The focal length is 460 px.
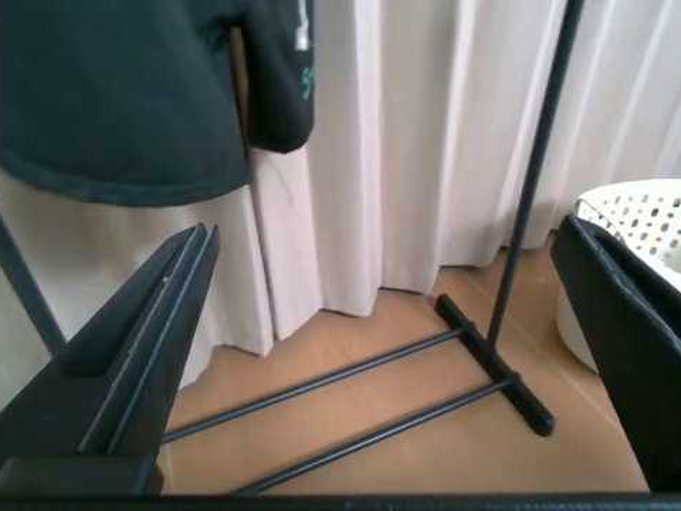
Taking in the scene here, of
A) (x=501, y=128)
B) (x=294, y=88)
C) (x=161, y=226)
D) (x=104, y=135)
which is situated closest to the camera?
(x=104, y=135)

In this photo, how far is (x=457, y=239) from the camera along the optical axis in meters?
1.201

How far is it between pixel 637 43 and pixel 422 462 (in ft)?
3.319

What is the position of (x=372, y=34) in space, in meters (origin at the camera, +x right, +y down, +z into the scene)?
(0.054, -0.382, 0.798)

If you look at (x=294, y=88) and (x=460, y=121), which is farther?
(x=460, y=121)

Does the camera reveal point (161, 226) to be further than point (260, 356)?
No

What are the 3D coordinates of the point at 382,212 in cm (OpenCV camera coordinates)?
(9.3, -9.9, 105.2)

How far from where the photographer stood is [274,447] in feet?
2.908

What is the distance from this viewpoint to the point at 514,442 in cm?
88.0

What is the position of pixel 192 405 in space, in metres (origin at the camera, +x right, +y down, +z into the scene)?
(-0.306, 0.308, 0.959)

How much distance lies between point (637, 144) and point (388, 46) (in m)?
0.812

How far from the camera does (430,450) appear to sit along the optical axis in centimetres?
87.5

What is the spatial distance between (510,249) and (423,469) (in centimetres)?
43.4

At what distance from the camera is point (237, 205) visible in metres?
0.801

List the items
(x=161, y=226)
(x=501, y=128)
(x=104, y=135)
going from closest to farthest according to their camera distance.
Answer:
(x=104, y=135) < (x=161, y=226) < (x=501, y=128)

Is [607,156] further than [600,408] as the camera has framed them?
Yes

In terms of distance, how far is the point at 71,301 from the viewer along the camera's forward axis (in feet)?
2.716

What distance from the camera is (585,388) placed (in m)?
0.971

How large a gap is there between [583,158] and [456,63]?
527 millimetres

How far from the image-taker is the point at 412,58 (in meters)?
0.842

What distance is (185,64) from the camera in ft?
1.097

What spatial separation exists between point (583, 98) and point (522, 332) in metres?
0.553

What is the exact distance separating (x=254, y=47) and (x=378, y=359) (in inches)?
28.87
